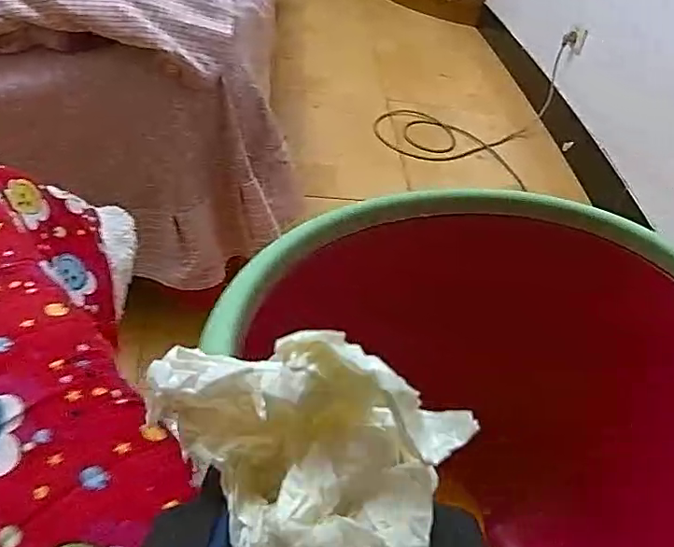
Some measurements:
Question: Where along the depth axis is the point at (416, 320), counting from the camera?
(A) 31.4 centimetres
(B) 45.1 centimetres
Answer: (A)

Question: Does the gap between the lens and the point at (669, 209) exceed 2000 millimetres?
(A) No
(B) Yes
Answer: (A)

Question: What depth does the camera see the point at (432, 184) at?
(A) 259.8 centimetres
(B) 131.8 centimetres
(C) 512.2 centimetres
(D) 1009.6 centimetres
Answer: (B)

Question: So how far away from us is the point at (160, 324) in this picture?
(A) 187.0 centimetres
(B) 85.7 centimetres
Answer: (B)

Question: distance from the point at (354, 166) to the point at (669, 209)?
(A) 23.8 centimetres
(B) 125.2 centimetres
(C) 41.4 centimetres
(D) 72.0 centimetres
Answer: (D)

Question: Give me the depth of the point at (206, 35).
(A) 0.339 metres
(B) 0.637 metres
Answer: (B)

